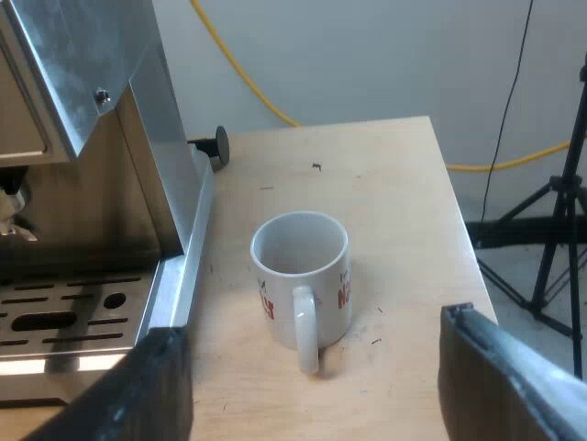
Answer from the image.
Q: What's the actual width across the white mug, in cm? Roughly is fine. Say it as you would aloud.
A: Eight centimetres
Q: The white mug — real length, in cm? Roughly is fine. Say it as you would aloud.
A: Fourteen centimetres
Q: The white mug or the black tripod: which one is nearer the camera?
A: The white mug
Q: Give the depth of the machine relative to the camera. Use cm. Roughly is fine. Say it as you would aloud.
A: Forty-five centimetres
